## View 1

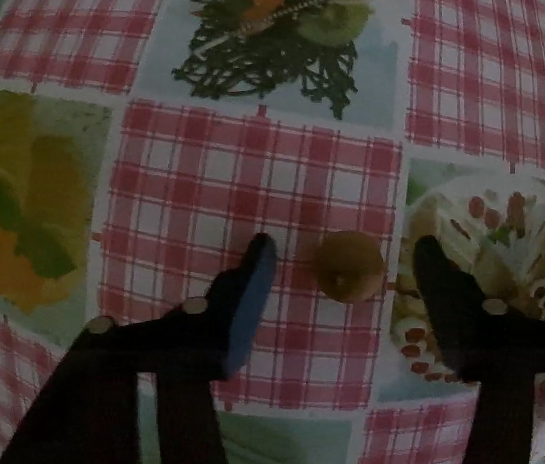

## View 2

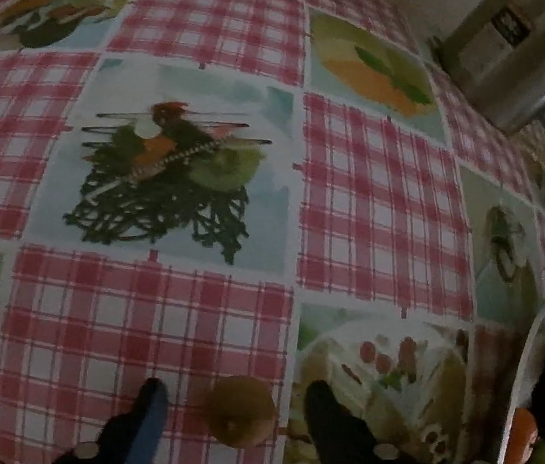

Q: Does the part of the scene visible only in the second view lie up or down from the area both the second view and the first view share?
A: up
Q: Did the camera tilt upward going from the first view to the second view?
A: yes
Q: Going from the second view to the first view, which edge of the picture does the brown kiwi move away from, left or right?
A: left
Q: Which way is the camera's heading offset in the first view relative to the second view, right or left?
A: left
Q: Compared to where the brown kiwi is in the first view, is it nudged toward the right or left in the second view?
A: left
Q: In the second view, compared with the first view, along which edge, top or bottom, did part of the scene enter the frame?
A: top
